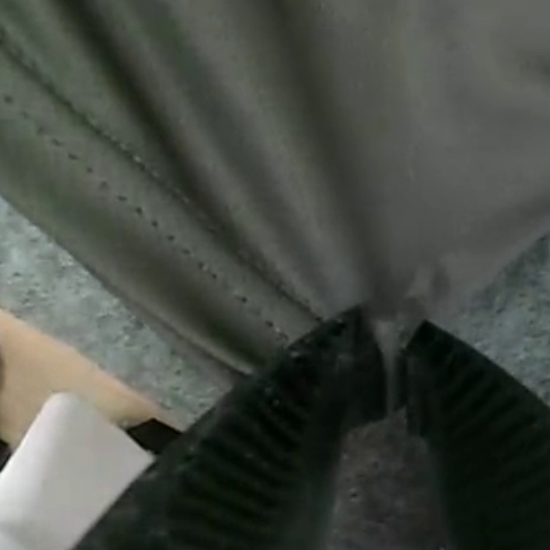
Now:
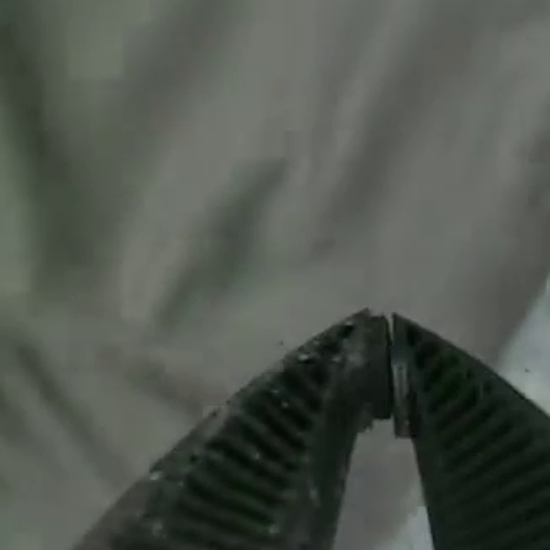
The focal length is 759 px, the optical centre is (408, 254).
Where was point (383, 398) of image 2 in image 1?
on the gripper
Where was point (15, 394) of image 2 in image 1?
out of view
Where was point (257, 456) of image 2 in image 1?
on the gripper
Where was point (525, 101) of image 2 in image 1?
out of view
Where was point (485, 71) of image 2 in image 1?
out of view
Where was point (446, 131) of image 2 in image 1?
out of view
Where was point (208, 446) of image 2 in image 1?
on the gripper
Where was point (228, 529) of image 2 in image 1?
on the gripper
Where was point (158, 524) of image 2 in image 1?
on the gripper
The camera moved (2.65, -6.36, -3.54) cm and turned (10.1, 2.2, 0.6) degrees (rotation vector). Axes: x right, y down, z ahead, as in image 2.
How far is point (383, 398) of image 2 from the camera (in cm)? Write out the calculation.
In image 1: it moves with the camera, so can't triangulate
Depth ≈ 12.9 cm
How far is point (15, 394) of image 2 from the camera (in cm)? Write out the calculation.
In image 1: out of view, so can't triangulate
Depth ≈ 19.2 cm
